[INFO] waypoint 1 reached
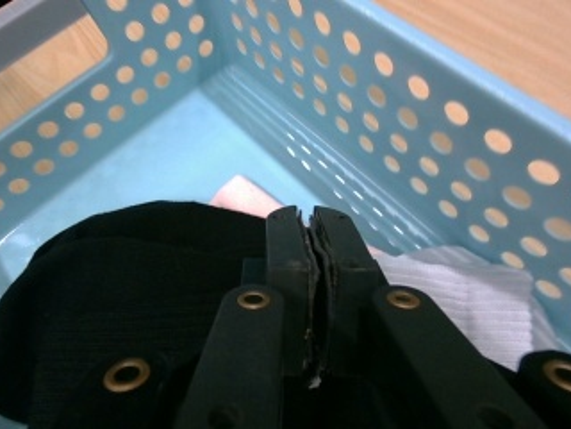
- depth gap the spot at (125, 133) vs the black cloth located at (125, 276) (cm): 5.8
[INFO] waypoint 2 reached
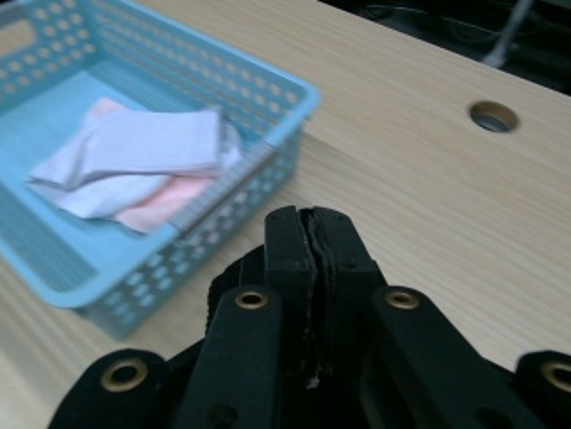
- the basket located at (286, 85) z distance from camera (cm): 28.3
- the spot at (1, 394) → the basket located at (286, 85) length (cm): 27.2
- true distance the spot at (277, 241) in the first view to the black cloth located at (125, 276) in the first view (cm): 8.9
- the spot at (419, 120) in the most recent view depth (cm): 38.5
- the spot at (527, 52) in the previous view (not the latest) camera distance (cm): 21.7
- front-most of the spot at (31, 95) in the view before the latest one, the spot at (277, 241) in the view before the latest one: spot at (277, 241) in the view before the latest one
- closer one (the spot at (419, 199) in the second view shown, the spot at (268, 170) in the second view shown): spot at (268, 170) in the second view shown
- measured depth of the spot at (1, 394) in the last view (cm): 22.5
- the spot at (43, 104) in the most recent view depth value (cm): 37.7
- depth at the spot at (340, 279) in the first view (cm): 7.9
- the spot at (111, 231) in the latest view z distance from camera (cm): 29.3
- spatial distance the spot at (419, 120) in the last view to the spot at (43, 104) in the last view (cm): 37.5
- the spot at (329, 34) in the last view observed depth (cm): 47.5
